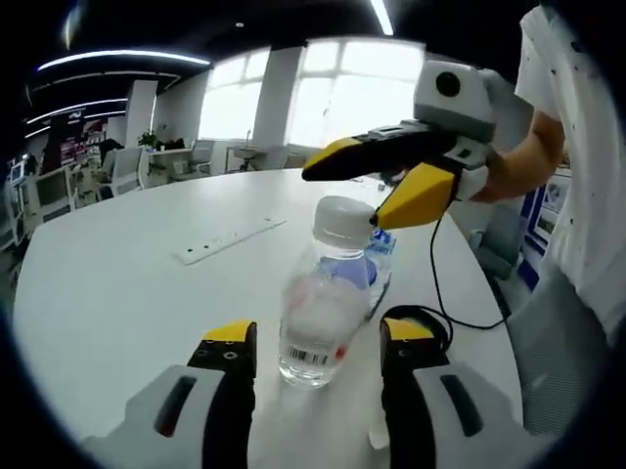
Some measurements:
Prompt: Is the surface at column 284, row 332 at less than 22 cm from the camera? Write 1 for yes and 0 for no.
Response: 1

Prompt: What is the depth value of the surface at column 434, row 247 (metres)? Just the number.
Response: 0.542

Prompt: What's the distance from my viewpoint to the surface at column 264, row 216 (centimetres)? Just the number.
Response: 54.2

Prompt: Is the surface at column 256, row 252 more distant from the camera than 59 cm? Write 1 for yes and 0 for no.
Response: 0

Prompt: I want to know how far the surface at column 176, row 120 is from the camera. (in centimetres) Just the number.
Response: 372.9

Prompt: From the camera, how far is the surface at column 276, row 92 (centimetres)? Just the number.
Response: 252.8

